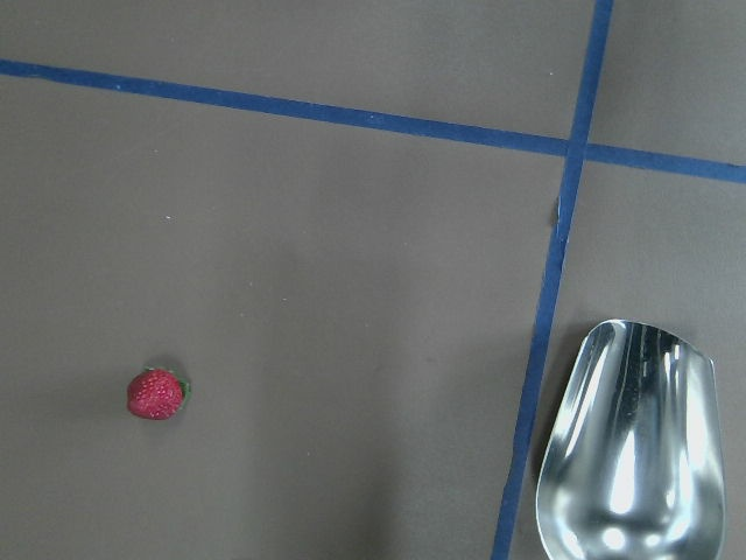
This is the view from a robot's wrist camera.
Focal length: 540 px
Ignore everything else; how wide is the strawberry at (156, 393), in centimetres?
3.2

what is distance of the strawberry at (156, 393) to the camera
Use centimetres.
31.8

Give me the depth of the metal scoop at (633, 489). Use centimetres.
29.9

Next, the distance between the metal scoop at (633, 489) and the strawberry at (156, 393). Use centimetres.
27.7

